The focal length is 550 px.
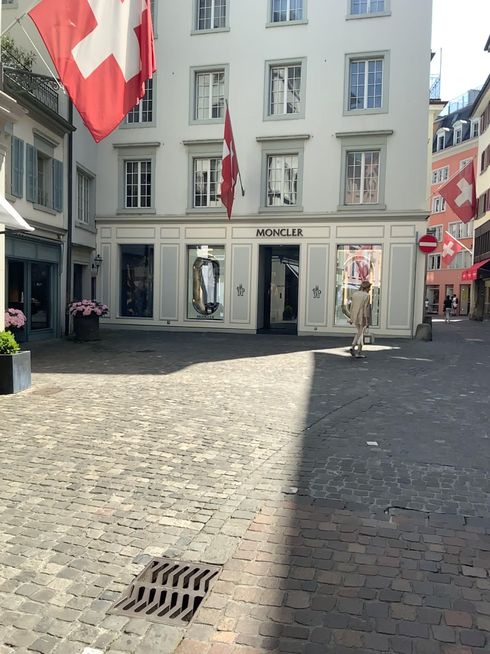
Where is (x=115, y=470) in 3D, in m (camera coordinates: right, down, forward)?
(-0.99, 1.09, 4.12)

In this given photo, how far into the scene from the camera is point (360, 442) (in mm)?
4938

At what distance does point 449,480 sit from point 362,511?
88cm

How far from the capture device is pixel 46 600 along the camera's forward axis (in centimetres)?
244

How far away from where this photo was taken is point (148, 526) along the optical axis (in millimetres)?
3227

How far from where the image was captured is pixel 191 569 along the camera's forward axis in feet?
9.06

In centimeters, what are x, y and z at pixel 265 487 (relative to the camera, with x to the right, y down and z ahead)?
(14, 115, 384)

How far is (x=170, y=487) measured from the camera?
3811mm

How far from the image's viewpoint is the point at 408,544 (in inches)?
118

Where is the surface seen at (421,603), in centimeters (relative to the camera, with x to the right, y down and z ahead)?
(78, 123, 242)

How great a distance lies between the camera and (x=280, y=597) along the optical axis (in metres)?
2.49

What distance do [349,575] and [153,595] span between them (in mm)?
950

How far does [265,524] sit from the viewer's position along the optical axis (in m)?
3.26

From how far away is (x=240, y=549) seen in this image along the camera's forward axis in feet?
9.71
